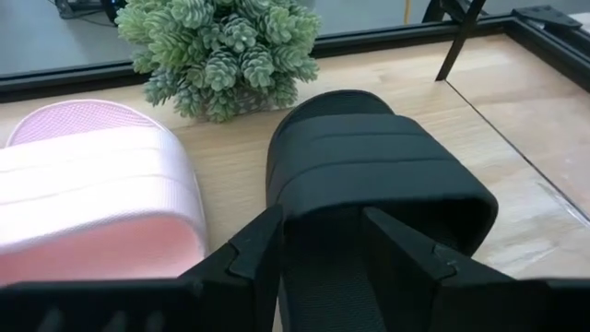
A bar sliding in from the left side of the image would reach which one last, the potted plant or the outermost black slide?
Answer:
the outermost black slide
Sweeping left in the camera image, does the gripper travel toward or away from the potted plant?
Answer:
toward
